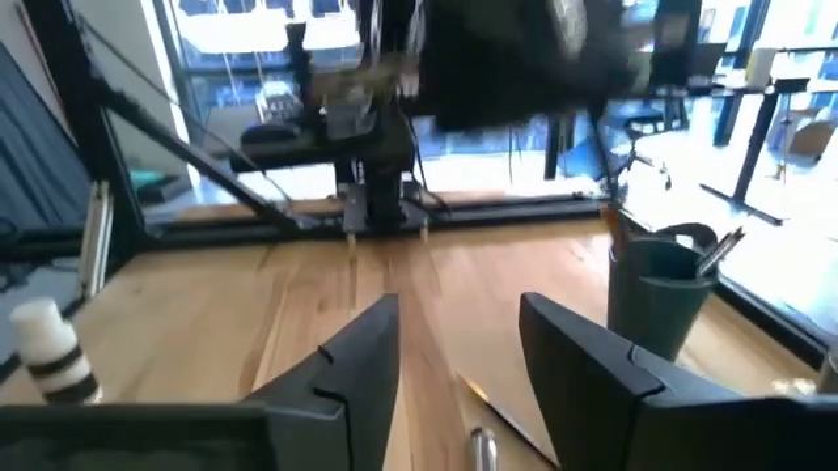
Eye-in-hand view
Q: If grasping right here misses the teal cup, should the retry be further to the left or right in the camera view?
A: right
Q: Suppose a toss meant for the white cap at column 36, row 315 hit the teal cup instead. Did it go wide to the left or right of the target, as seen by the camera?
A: right
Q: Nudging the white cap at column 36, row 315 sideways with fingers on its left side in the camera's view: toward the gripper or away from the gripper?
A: toward the gripper
